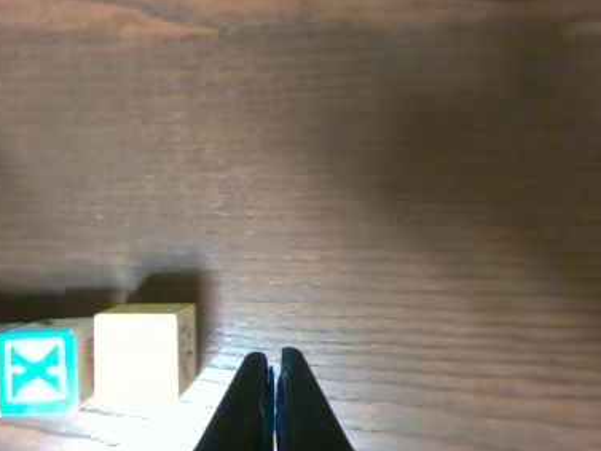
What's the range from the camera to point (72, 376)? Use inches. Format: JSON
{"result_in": 7.0}
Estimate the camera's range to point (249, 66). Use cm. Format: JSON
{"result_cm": 21.0}
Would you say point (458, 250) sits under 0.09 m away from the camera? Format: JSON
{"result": false}
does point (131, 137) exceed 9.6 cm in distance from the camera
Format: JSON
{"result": true}
